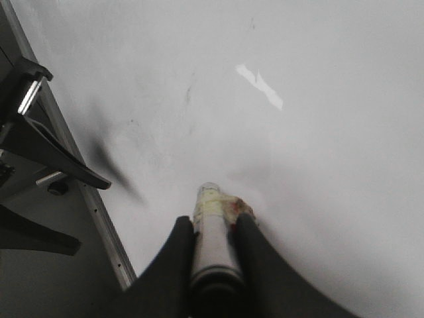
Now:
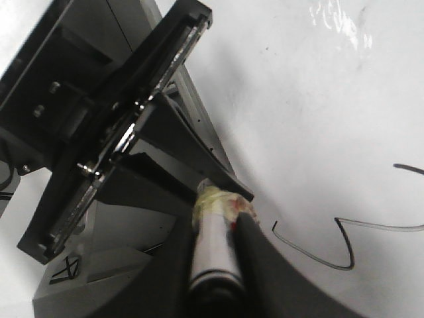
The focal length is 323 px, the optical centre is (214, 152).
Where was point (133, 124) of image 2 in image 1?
moved
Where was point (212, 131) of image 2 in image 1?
[97, 194]
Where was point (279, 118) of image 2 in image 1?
[144, 176]
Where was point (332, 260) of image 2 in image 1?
hidden
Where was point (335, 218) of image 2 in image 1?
hidden
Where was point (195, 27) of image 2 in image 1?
moved
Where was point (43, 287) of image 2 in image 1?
out of view
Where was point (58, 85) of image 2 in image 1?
moved
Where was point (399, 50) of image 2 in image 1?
[211, 118]
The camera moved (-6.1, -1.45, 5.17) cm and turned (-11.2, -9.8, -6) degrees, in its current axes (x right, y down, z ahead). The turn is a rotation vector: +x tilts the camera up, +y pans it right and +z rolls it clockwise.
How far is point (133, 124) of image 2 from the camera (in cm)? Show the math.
Match in image 1: it moved, so can't triangulate
Depth: about 15.7 cm
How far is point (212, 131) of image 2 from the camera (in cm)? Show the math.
Match in image 1: (97, 194)
Lens distortion: small
With the camera's turn undone = (97, 194) rotated by (11.2, 9.8, 6) degrees = (156, 121)
Disparity in x = 156 - 212 = -56 px
Pixels from centre = 156 - 214 = -58 px
Depth = (focal length * move right - pixels from centre * move ahead) / disparity = (323 * (-6.1) - (-58) * 5.17) / (-56) = (-1970.3 - (-299.86)) / (-56) = -1670.44 / (-56) = 29.8 cm
